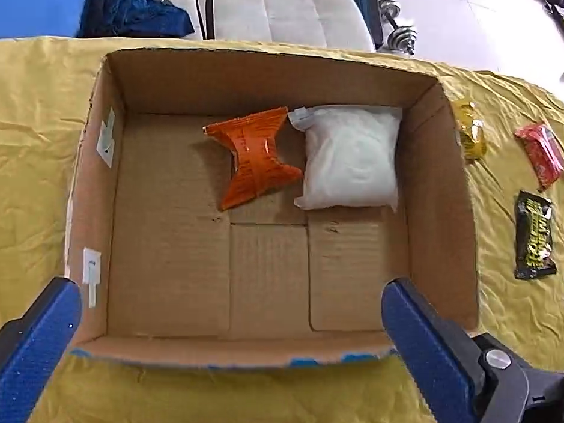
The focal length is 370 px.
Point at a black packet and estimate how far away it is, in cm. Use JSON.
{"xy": [535, 237], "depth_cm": 37.8}
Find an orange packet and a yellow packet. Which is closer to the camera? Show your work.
Orange packet: pixel (254, 158), depth ≈ 33.9 cm
Yellow packet: pixel (471, 128), depth ≈ 39.5 cm
Depths: 33.9 < 39.5
Closer to the camera: orange packet
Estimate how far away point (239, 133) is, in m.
0.349
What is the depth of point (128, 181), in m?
0.374
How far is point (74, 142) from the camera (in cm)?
38.9
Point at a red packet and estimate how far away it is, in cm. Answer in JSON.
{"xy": [543, 152], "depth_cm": 41.0}
